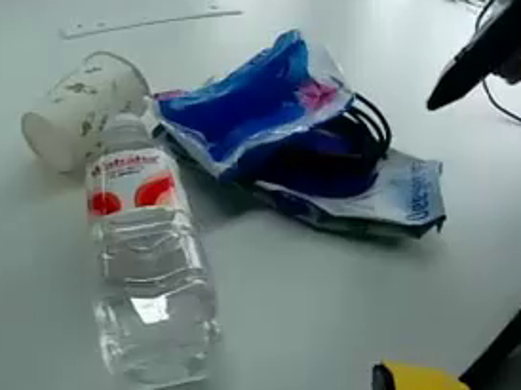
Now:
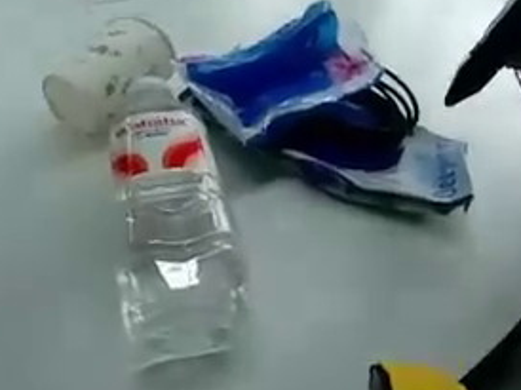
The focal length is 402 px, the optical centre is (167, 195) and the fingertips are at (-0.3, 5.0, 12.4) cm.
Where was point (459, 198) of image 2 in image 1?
[431, 220]
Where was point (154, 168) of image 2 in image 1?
[127, 206]
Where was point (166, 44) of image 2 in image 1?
[140, 80]
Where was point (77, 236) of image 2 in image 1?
[58, 268]
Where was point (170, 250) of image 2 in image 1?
[142, 287]
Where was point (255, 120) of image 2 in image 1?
[226, 154]
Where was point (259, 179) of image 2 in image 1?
[231, 212]
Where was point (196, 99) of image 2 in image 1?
[169, 135]
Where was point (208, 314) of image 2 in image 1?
[182, 346]
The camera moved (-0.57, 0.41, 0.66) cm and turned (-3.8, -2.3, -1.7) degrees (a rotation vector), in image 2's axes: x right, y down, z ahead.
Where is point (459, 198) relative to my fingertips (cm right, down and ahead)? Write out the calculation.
Match in image 1: (431, 220)
Lens distortion: too large to triangulate
Depth by eye ≈ 20.4 cm
Right of the camera ≈ 18.3 cm
Down from the camera ≈ 0.2 cm
Offset = (right, down, depth) − fingertips = (18.3, 0.2, 20.4) − (-0.3, 5.0, 12.4) = (18.6, -4.8, 8.0) cm
Between the fingers? no
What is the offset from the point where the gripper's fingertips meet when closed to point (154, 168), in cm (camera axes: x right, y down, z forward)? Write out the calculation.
Match in image 1: (127, 206)
Lens distortion: too large to triangulate
Depth by eye ≈ 19.5 cm
Right of the camera = (x − centre x) × depth / focal length = (154 − 167) × 19.5 / 402 = -0.6 cm
Down from the camera = (y − centre y) × depth / focal length = (168 − 195) × 19.5 / 402 = -1.3 cm
Offset = (right, down, depth) − fingertips = (-0.6, -1.3, 19.5) − (-0.3, 5.0, 12.4) = (-0.3, -6.3, 7.1) cm
Between the fingers? no
